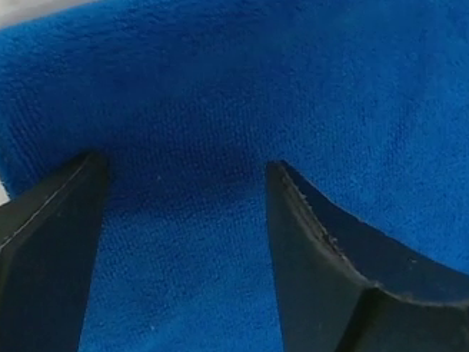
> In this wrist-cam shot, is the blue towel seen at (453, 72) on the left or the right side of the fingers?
Right
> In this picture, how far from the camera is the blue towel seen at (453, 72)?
16.3 cm
